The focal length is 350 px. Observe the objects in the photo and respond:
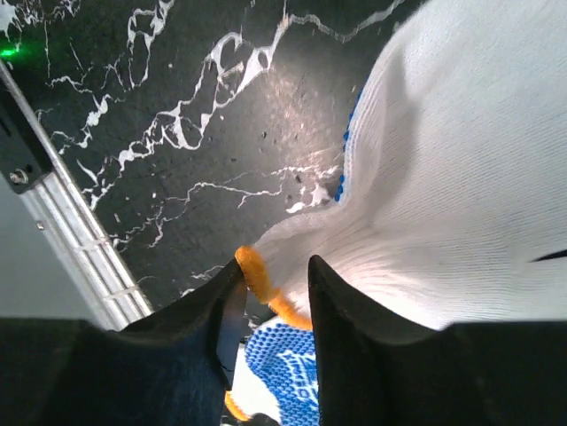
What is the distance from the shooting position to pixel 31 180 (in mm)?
287

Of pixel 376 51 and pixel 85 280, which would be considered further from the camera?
pixel 85 280

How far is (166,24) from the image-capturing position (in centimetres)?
17.2

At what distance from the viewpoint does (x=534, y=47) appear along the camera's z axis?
10.6 centimetres

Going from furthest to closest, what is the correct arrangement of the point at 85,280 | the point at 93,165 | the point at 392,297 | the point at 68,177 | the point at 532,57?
the point at 85,280 → the point at 68,177 → the point at 93,165 → the point at 392,297 → the point at 532,57

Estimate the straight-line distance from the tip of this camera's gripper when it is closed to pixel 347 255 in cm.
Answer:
3.1

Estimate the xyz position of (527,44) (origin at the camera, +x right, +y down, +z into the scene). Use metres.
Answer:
(0.075, -0.053, 0.106)

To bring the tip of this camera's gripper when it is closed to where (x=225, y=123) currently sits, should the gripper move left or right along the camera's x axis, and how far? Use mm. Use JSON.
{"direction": "left", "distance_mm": 28}

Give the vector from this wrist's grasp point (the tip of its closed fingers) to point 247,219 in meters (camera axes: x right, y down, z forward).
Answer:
(-0.018, -0.018, 0.050)

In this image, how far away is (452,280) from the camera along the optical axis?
0.146 m

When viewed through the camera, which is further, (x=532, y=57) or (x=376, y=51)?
(x=376, y=51)

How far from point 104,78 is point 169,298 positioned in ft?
0.535

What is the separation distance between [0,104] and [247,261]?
262mm

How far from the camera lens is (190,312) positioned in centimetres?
8.3

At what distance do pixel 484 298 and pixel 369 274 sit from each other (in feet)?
0.158

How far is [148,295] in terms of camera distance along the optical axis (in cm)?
28.9

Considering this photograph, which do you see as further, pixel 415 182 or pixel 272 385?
pixel 272 385

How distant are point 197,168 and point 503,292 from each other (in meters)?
0.164

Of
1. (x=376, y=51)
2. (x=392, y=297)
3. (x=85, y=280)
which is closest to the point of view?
(x=376, y=51)

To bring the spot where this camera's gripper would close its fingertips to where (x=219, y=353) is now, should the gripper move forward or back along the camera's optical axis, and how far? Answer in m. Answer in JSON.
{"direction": "back", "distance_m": 0.078}

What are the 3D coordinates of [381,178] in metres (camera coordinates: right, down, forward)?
(0.039, -0.015, 0.140)

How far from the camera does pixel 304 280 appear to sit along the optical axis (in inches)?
6.00

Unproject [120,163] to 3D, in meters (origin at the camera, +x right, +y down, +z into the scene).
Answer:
(-0.111, -0.036, 0.235)

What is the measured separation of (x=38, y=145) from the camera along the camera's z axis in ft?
0.889

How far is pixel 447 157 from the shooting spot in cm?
12.9

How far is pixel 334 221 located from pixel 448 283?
5.6 centimetres

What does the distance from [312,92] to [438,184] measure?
65mm
